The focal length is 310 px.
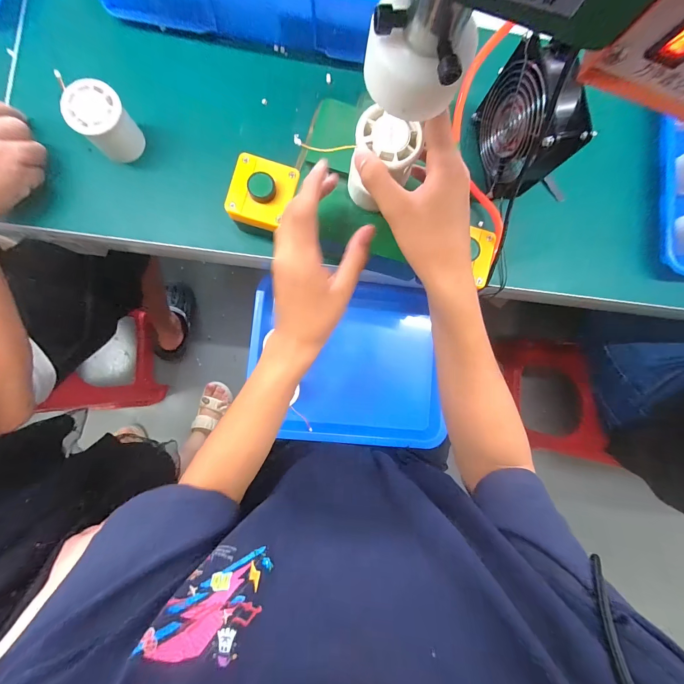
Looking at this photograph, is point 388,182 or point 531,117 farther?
point 531,117

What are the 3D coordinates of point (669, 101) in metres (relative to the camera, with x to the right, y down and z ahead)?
(0.138, -0.102, 0.132)

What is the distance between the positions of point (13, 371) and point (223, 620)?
0.390 metres

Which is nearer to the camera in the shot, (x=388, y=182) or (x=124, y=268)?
(x=388, y=182)

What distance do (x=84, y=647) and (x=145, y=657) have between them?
0.119 feet

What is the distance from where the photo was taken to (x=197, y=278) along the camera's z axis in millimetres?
1010

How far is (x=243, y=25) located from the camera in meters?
0.379

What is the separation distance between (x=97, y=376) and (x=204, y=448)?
90.4cm

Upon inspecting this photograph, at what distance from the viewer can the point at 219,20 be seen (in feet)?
1.229

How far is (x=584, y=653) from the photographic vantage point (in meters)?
0.180

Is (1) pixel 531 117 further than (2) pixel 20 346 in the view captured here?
No

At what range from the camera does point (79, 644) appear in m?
0.189

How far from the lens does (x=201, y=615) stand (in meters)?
0.223

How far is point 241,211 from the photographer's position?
1.098 ft

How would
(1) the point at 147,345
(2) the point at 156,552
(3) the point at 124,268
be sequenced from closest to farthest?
1. (2) the point at 156,552
2. (3) the point at 124,268
3. (1) the point at 147,345

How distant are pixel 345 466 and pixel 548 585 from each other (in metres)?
0.258

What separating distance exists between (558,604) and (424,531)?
11.5cm

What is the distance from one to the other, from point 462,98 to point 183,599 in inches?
20.62

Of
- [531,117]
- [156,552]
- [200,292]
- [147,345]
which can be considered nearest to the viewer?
[156,552]

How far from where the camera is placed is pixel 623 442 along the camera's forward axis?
2.136 feet

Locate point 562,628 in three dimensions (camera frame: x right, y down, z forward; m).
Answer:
(0.135, 0.176, 0.194)

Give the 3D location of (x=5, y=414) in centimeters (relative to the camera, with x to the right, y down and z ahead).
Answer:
(-41.0, 8.8, 38.2)

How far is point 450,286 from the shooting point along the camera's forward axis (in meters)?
0.265
